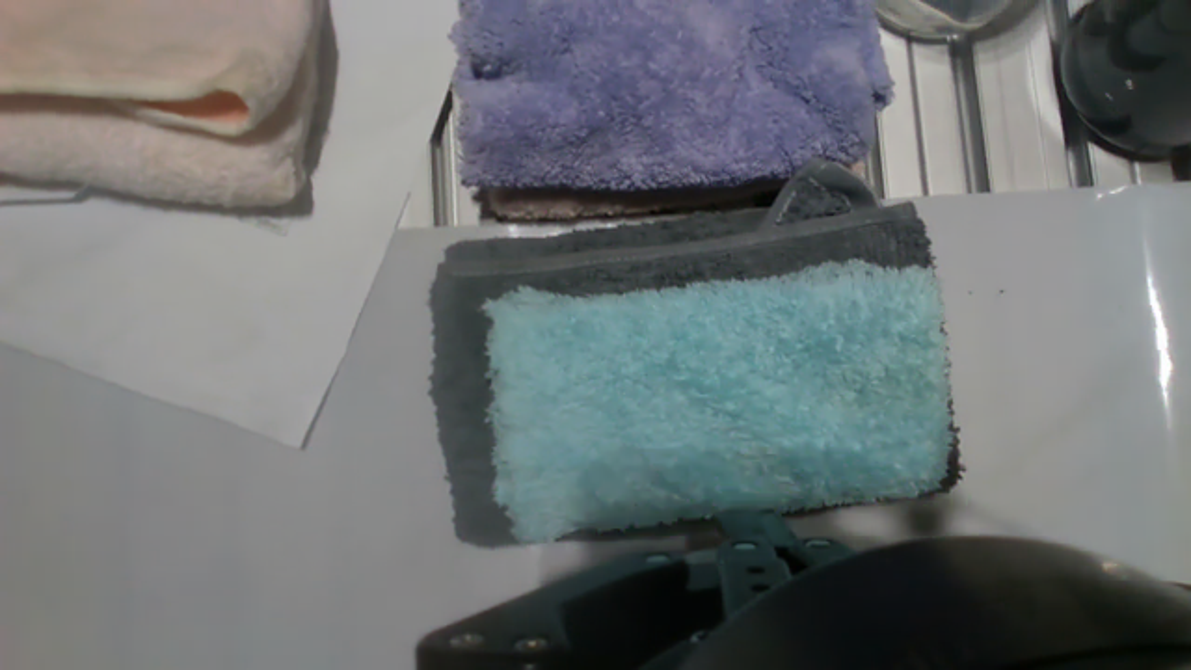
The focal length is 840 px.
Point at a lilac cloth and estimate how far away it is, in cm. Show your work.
Pixel: (661, 84)
Endpoints: (456, 95), (890, 95)
Apparent size = 890 − 456 = 434 px
Actual size ≈ 15.9 cm
Depth = focal length × actual size ÷ apparent size = 840 × 15.9 ÷ 434 = 30.8 cm
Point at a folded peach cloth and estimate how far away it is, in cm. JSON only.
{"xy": [159, 93], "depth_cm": 30.3}
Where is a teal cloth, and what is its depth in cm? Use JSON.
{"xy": [717, 388], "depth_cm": 27.1}
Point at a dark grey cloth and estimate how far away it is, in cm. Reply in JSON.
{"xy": [460, 373], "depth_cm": 29.3}
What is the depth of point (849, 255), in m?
0.307
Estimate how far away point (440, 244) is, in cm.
35.7
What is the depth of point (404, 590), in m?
0.338
